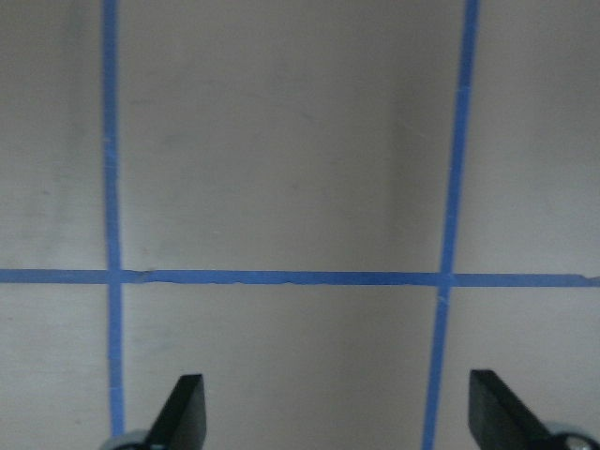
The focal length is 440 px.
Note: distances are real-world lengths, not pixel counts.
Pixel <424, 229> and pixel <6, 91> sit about 29.8 centimeters from each other.
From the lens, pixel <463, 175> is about 31.1 centimeters away.
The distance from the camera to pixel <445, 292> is 32.5 centimeters.
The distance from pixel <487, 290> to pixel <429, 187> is 9.1 centimeters.
